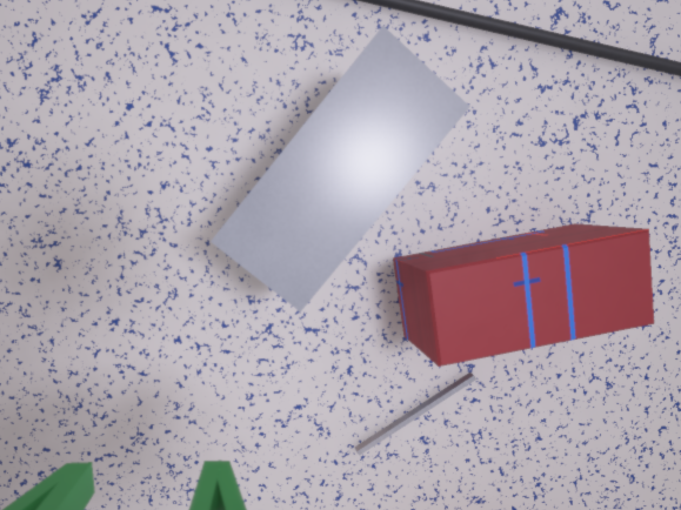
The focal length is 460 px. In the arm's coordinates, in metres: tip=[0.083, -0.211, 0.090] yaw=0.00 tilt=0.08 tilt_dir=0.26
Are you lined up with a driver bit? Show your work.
Driver bit: at (415, 413)
Where the gripper would land: (196, 346)
Gap right in the image: about 0.081 m
Gap up in the image: about -0.029 m
Image right, in the arm's axes = (cos(yaw), sin(yaw)) = (cos(0.00), sin(0.00)) = (1.000, 0.000)
Image up, in the arm's axes = (-sin(yaw), cos(yaw)) = (0.000, 1.000)
Move = gap right * image right + gap up * image up = 0.081 * (1.000, 0.000) + (-0.029) * (0.000, 1.000) = (0.081, -0.029) m
Goal = tip + move = (0.083, -0.211) + (0.081, -0.029) = (0.164, -0.240) m
Distance to move = sqrt(0.081^2 + (-0.029)^2) = 0.086 m
Lined up (within 0.02 m)? 0.086 >= 0.02, so no
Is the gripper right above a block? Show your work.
Block: at (341, 170)
Where the gripper would land: (196, 346)
Gap right in the image: about 0.045 m
Gap up in the image: about 0.059 m
Image right, in the arm's axes = (cos(yaw), sin(yaw)) = (cos(0.00), sin(0.00)) = (1.000, 0.000)
Image up, in the arm's axes = (-sin(yaw), cos(yaw)) = (0.000, 1.000)
Move = gap right * image right + gap up * image up = 0.045 * (1.000, 0.000) + 0.059 * (0.000, 1.000) = (0.045, 0.059) m
Goal = tip + move = (0.083, -0.211) + (0.045, 0.059) = (0.128, -0.152) m
Distance to move = sqrt(0.045^2 + 0.059^2) = 0.074 m
Lined up (within 0.02 m)? 0.074 >= 0.02, so no
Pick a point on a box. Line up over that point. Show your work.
Box: at (525, 290)
Where the gripper would land: (196, 346)
Gap right in the image: about 0.103 m
Gap up in the image: about 0.024 m
Image right, in the arm's axes = (cos(yaw), sin(yaw)) = (cos(0.00), sin(0.00)) = (1.000, 0.000)
Image up, in the arm's axes = (-sin(yaw), cos(yaw)) = (0.000, 1.000)
Move = gap right * image right + gap up * image up = 0.103 * (1.000, 0.000) + 0.024 * (0.000, 1.000) = (0.103, 0.024) m
Goal = tip + move = (0.083, -0.211) + (0.103, 0.024) = (0.186, -0.187) m
Distance to move = sqrt(0.103^2 + 0.024^2) = 0.106 m
Already lined up (within 0.02 m)? 0.106 >= 0.02, so no
